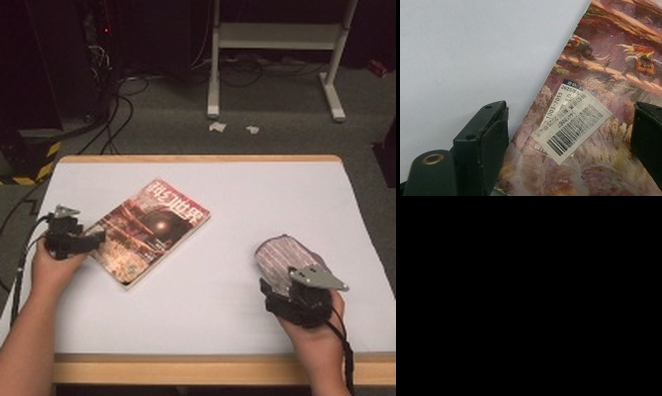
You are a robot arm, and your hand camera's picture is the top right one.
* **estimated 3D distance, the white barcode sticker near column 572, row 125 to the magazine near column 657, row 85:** 0.058m.
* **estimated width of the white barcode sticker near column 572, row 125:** 0.019m.
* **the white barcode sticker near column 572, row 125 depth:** 0.109m.
